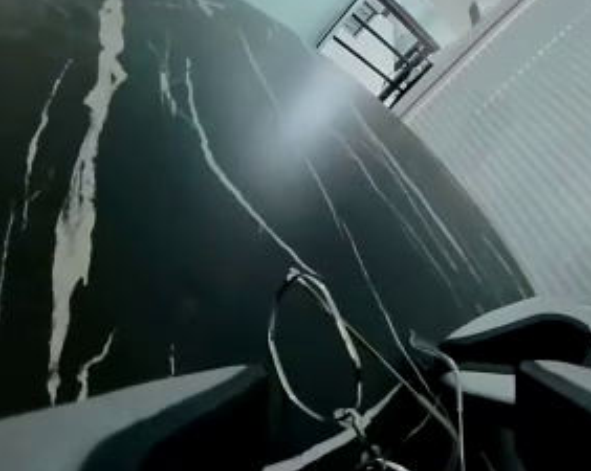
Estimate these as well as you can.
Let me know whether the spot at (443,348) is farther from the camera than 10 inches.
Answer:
No
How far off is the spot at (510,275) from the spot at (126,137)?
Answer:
47.6 centimeters
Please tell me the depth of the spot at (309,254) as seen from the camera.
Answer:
The depth is 18.9 centimeters.
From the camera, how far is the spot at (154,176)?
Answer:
Looks like 16.1 centimeters.
